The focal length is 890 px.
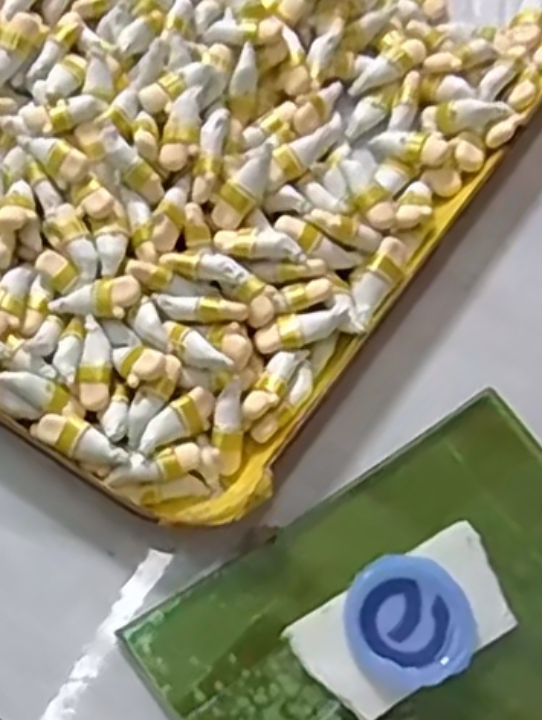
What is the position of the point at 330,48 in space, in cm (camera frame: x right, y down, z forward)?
(1.4, -8.2, 25.0)

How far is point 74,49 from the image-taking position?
235 millimetres

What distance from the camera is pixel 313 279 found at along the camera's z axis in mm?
219

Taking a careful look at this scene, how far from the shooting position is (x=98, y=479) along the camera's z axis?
19.9cm

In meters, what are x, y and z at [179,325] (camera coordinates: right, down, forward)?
(-0.022, -0.008, 0.209)

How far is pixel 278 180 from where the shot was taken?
0.225 metres

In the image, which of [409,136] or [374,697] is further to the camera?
[409,136]

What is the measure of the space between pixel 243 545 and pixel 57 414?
0.053 meters

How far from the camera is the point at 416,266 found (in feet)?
0.748

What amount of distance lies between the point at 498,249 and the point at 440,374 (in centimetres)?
3.5

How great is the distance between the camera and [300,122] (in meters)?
0.238

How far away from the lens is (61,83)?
226 millimetres

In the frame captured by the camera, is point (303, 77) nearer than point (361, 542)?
No

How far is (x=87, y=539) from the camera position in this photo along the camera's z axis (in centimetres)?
20.5

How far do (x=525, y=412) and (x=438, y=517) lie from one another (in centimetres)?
3.9

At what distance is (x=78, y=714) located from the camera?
0.187 m

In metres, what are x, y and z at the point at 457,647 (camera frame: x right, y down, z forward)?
(0.039, 0.061, 0.193)

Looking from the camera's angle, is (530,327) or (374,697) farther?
(530,327)

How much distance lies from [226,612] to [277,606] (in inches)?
0.45

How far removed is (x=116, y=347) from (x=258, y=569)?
62 mm

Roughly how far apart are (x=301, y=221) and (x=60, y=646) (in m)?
0.116
